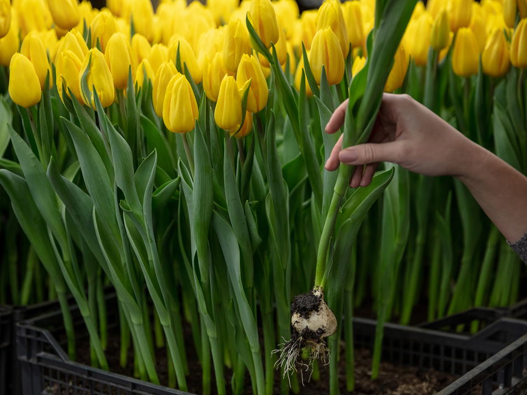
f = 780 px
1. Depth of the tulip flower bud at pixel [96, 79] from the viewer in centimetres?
77.0 cm
